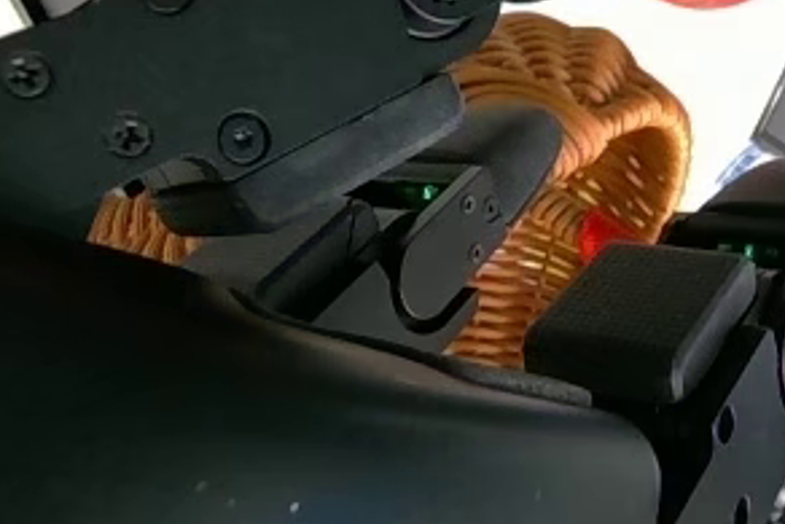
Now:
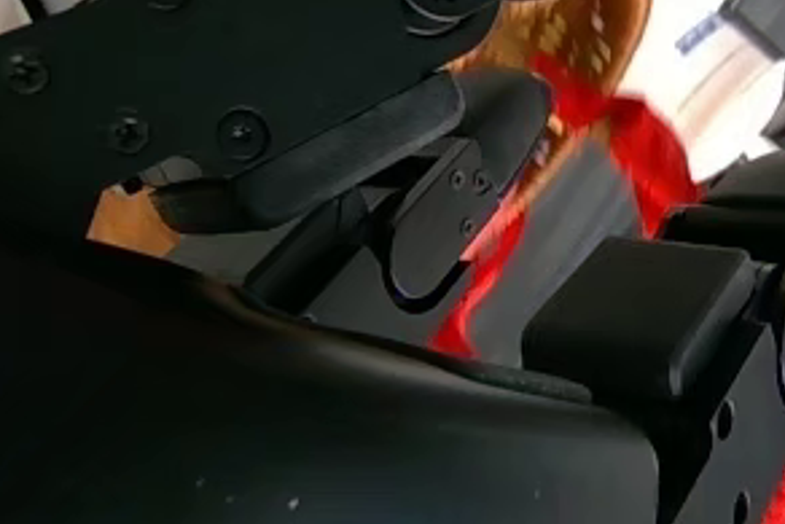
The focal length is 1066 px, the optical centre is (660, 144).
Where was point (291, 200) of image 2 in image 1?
on the gripper
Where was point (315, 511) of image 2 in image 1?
on the gripper
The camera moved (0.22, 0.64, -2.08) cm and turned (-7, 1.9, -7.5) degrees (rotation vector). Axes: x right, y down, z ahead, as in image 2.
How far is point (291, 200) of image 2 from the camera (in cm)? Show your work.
Same point in image 1: it moves with the camera, so can't triangulate
Depth by eye: about 10.4 cm
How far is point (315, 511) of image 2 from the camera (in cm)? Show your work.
Same point in image 1: it moves with the camera, so can't triangulate
Depth by eye: about 8.0 cm
